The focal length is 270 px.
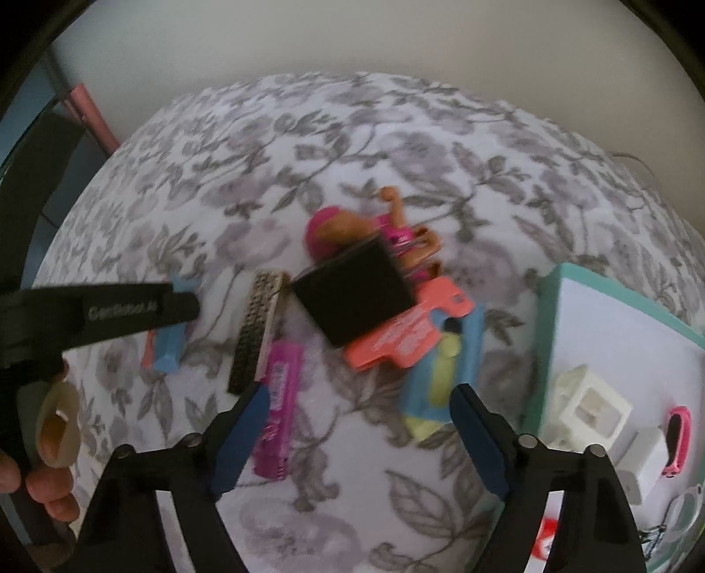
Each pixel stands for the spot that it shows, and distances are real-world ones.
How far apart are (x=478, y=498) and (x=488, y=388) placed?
6.5cm

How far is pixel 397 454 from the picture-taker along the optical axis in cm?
12.9

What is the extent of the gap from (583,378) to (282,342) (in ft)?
0.542

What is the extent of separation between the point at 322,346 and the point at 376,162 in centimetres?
15.7

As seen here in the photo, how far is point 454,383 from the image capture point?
12.4 centimetres

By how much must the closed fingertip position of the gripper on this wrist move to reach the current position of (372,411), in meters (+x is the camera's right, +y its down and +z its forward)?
(0.007, 0.018, 0.010)

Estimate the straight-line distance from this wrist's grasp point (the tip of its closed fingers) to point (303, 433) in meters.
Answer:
0.045

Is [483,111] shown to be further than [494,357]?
Yes

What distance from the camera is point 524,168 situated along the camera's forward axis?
0.623ft

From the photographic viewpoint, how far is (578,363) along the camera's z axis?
128 mm

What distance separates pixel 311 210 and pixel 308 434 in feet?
0.500

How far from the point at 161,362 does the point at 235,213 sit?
13.3 cm

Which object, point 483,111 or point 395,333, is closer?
point 395,333

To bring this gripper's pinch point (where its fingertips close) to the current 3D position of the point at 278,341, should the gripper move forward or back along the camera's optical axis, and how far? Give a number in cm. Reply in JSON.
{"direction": "forward", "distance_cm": 2.9}

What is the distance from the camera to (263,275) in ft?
0.521

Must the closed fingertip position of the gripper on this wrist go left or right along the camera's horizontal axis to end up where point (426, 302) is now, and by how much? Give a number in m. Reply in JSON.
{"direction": "right", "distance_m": 0.034}

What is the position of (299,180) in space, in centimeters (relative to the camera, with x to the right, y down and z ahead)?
(-4.8, -10.9, 20.5)

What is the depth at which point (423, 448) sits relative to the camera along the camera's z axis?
129 millimetres

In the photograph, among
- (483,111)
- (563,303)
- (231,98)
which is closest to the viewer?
(563,303)

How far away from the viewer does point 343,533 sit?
0.375ft

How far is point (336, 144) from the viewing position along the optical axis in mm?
220

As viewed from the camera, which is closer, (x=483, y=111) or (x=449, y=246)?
(x=449, y=246)

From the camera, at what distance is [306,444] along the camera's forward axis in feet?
0.445

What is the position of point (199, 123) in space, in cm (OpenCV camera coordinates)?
(-24.9, -29.5, 29.9)

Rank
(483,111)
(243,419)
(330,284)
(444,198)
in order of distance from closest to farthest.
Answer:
(243,419) → (330,284) → (444,198) → (483,111)

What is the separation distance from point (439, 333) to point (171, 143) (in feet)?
1.528

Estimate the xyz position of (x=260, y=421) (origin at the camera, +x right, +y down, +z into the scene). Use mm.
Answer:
(-37, 42, 93)
